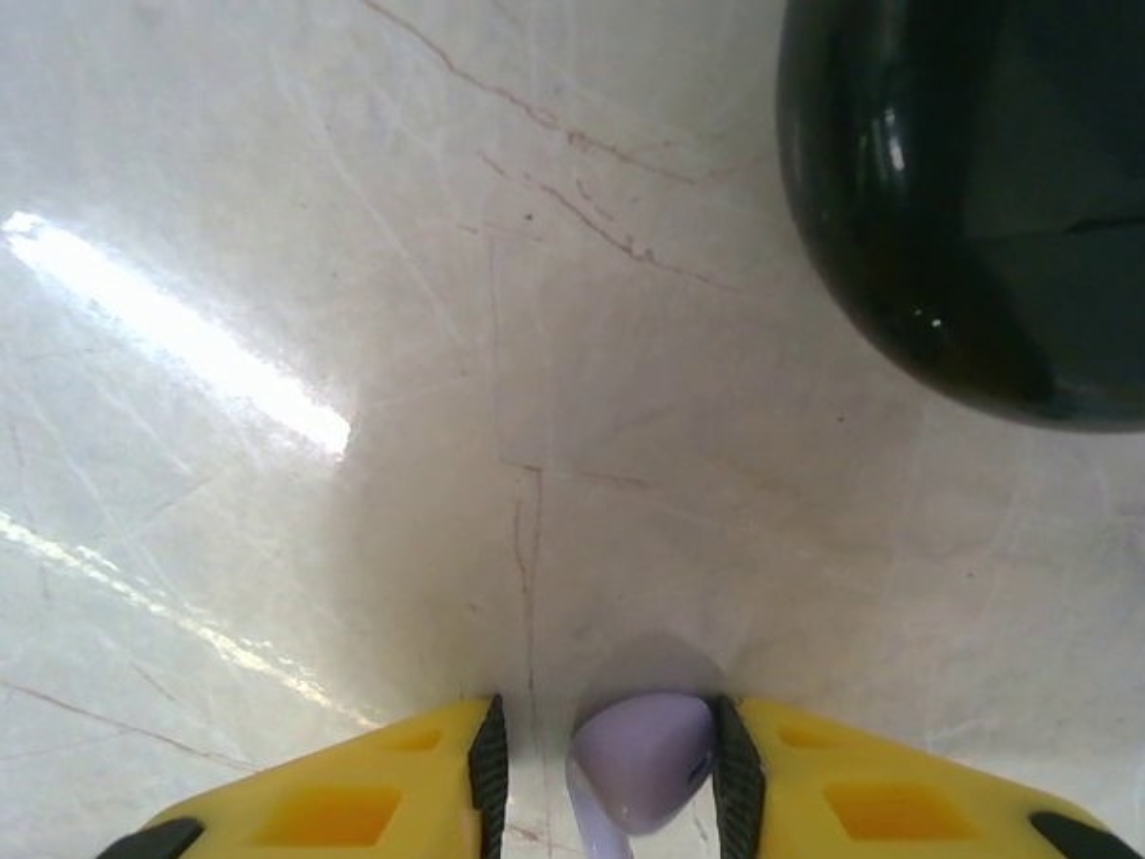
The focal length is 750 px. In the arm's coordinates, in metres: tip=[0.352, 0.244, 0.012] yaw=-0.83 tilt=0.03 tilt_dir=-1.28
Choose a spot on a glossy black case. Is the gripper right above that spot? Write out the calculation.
Glossy black case: at (1005, 190)
Spot straight below the gripper: (609, 738)
Error right in the picture ≈ 0.025 m
Error up in the picture ≈ 0.067 m
Picture right, in the arm's axes = (cos(yaw), sin(yaw)) = (cos(-0.83), sin(-0.83)) = (0.675, -0.738)
Picture up, in the arm's axes = (-sin(yaw), cos(yaw)) = (0.738, 0.675)
Move = error right × picture right + error up × picture up = 0.025 × (0.675, -0.738) + 0.067 × (0.738, 0.675) = (0.066, 0.027) m
Goal = tip + move = (0.352, 0.244) + (0.066, 0.027) = (0.418, 0.271) m
Length of the move = √(0.066² + 0.027²) = 0.071 m
Lined up (within 0.02 m)? 0.071 ≥ 0.02, so no
